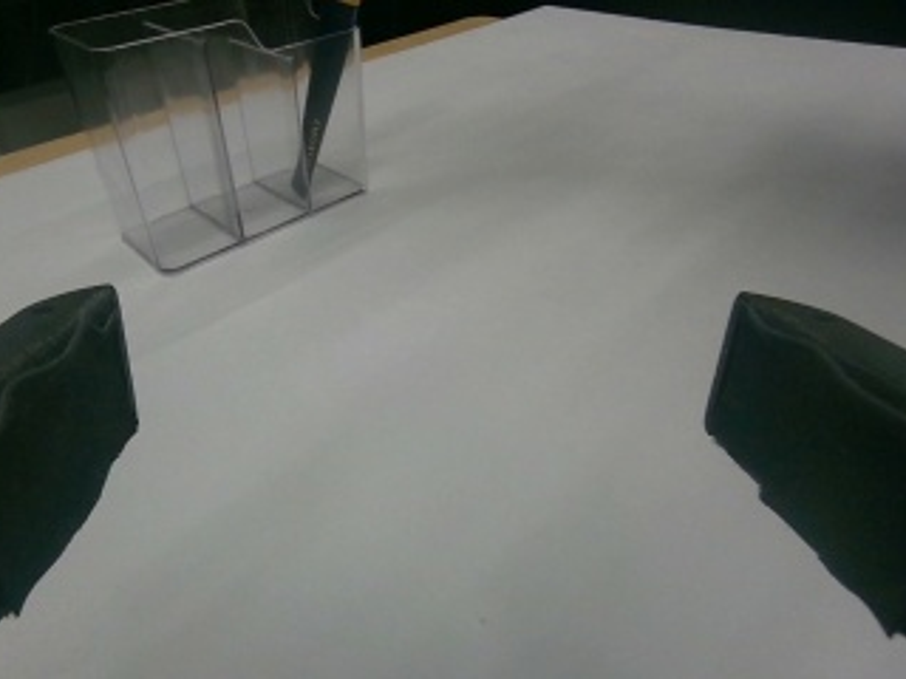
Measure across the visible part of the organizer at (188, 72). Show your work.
Real size ≈ 13.0 cm
Edge pixels: (97, 155), (356, 66)
Size in the image = √((356 − 97)² + (155 − 66)²) = 274 px
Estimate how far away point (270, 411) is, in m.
0.219
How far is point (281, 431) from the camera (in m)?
0.212
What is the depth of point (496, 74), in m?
0.518
